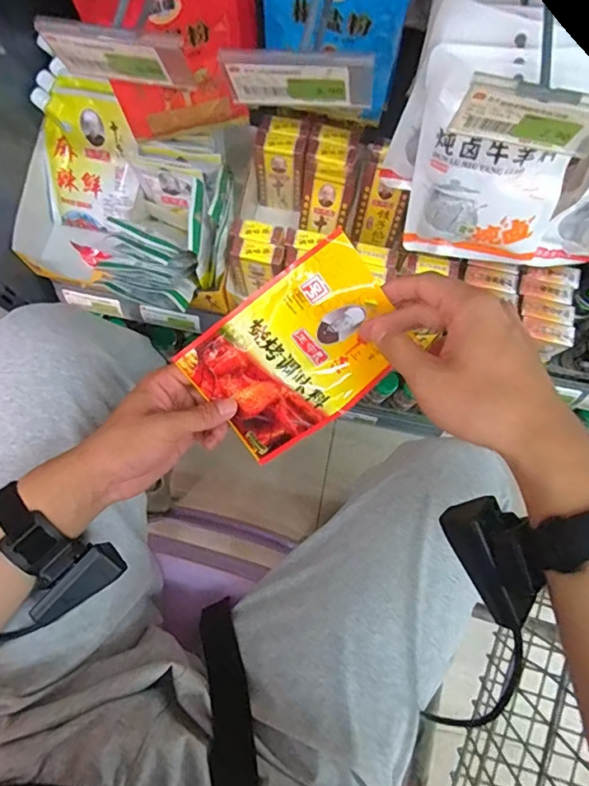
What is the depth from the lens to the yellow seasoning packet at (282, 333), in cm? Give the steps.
Edge pixels: (204, 399), (371, 271)
Actual span parallel to the image plane ≈ 16.4 cm
Span in pixels = sqrt((371 - 204)^2 + (399 - 271)^2) = 210 px
Focal length ≈ 500 px
Distance = focal length * actual span / span in pixels = 500 * 16.4 / 210 = 39.0 cm
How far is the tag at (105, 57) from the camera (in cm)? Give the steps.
Edge pixels: (39, 37), (185, 58)
Actual span parallel to the image plane ≈ 10.4 cm
Span in pixels = sqrt((185 - 39)^2 + (58 - 37)^2) = 148 px
Distance = focal length * actual span / span in pixels = 500 * 10.4 / 148 = 35.1 cm
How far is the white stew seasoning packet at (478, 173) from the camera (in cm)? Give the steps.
Edge pixels: (483, 46), (483, 260)
Actual span parallel to the image plane ≈ 18.0 cm
Span in pixels = 260 - 46 = 214 px
Distance = focal length * actual span / span in pixels = 500 * 18.0 / 214 = 42.1 cm
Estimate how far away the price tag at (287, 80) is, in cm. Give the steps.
Edge pixels: (227, 78), (372, 82)
Actual span parallel to the image plane ≈ 9.7 cm
Span in pixels = sqrt((372 - 227)^2 + (82 - 78)^2) = 145 px
Distance = focal length * actual span / span in pixels = 500 * 9.7 / 145 = 33.4 cm
